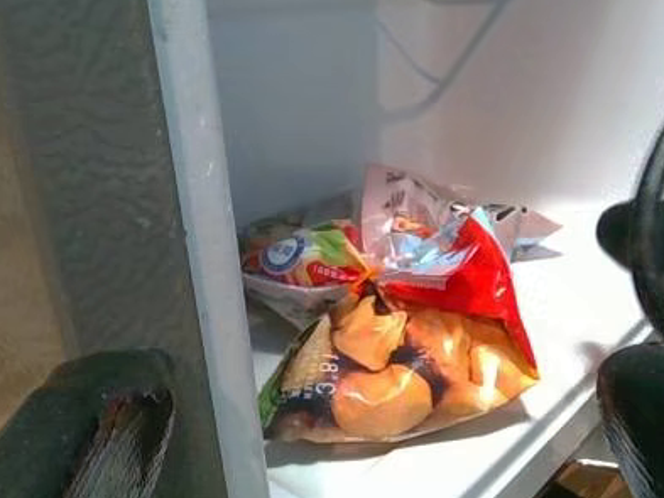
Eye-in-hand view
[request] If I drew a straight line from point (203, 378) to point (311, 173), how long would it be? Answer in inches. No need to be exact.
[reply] About 13 inches, straight-line.
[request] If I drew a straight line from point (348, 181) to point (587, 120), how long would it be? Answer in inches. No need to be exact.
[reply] About 6 inches, straight-line.
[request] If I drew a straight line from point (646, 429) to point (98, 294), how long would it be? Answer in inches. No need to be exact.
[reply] About 3 inches, straight-line.
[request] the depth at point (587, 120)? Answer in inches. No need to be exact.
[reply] Roughly 17 inches.
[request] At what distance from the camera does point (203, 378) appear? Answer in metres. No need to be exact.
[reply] It's roughly 0.12 metres from the lens.
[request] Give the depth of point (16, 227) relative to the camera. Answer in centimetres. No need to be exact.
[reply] About 10 centimetres.
